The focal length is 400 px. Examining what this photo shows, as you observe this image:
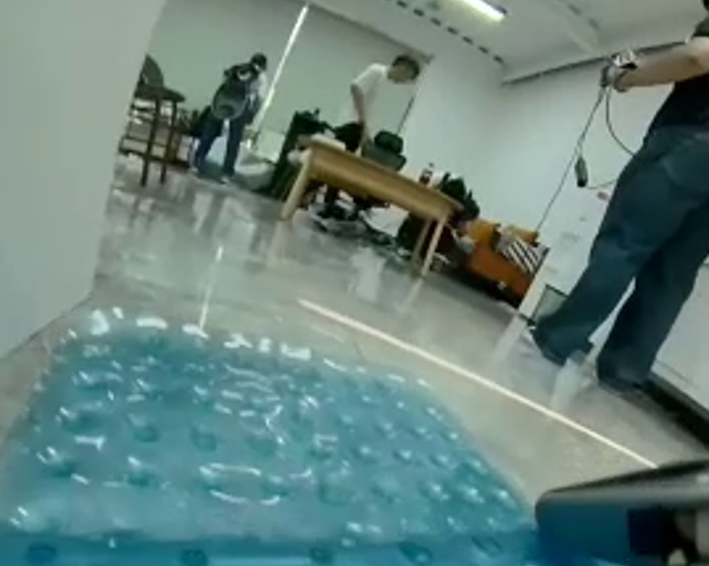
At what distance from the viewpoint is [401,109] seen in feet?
17.429

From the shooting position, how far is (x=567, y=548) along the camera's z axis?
15.3 centimetres

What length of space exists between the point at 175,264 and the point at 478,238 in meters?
3.191

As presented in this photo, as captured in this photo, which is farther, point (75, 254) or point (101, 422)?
point (75, 254)

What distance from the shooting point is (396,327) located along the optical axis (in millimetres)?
769

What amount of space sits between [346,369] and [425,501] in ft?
0.669

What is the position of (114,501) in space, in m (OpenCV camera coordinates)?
(-0.118, 0.099, 0.153)

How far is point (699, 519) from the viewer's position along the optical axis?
0.100 metres

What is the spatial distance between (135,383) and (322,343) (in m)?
0.279

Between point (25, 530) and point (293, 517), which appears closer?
point (25, 530)

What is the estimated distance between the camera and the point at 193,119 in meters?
4.760

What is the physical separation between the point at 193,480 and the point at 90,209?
28.7 cm

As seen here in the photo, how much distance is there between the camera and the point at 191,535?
0.497 feet

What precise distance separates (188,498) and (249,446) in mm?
67

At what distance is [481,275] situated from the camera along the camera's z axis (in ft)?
11.293

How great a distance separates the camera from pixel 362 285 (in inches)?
42.30

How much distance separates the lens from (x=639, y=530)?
0.387 feet

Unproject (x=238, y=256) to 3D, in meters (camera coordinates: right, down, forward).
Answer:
(-0.239, -0.061, 0.835)

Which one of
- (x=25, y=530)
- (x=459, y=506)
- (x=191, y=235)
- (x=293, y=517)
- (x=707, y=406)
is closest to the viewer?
(x=25, y=530)

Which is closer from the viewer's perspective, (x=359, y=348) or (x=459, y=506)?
(x=459, y=506)

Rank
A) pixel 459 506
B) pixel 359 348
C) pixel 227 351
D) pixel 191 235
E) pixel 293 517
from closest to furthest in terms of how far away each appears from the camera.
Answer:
pixel 293 517 < pixel 459 506 < pixel 227 351 < pixel 359 348 < pixel 191 235

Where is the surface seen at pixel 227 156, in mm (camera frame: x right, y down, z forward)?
(-1247, -1320, 4074)

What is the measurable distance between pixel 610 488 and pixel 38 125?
38.0cm
